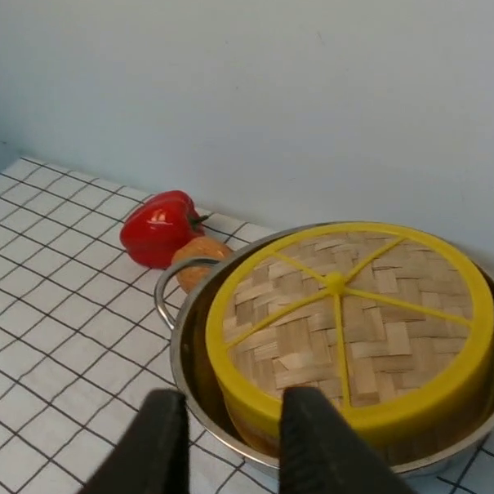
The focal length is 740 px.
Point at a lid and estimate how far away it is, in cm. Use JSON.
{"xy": [352, 313], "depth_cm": 55.2}
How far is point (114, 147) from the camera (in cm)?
93.6
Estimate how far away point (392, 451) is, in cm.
50.3
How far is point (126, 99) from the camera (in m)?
0.86
